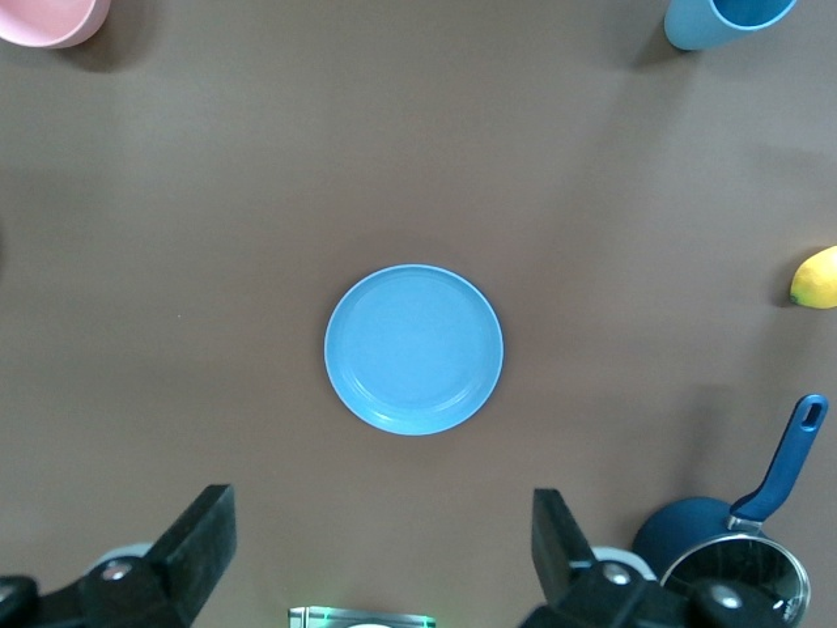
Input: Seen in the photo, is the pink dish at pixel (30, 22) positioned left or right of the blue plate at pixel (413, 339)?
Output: Left
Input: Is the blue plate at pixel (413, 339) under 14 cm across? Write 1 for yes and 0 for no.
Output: 0
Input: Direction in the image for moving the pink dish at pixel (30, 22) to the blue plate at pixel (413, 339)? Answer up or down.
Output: Down
